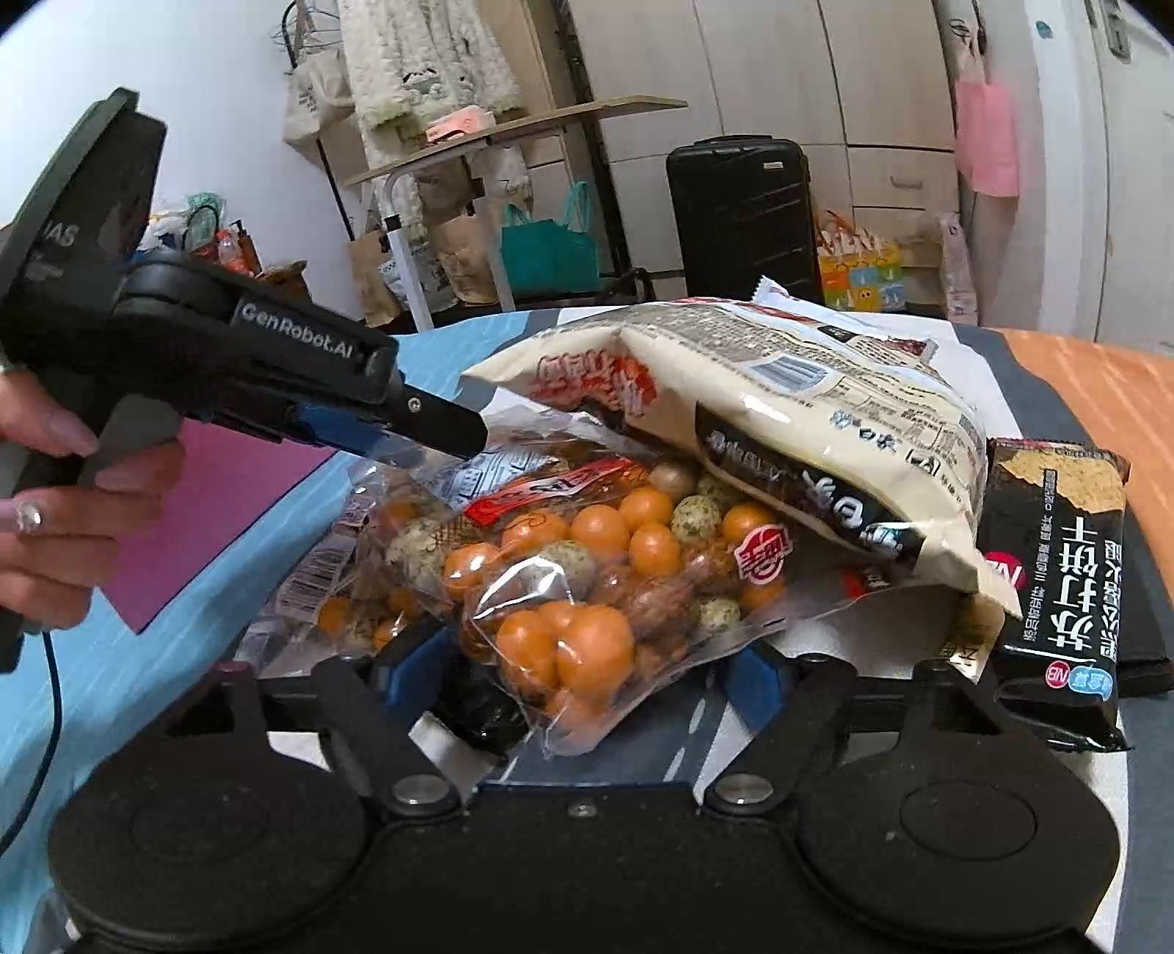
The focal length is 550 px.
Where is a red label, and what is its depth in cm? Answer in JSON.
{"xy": [486, 508], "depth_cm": 15.6}
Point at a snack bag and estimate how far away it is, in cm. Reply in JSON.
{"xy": [825, 422], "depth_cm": 11.8}
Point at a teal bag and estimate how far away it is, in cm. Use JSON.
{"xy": [548, 256], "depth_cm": 137.6}
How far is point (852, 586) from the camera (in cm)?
12.4
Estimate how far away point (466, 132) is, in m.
0.899
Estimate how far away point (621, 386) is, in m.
0.155
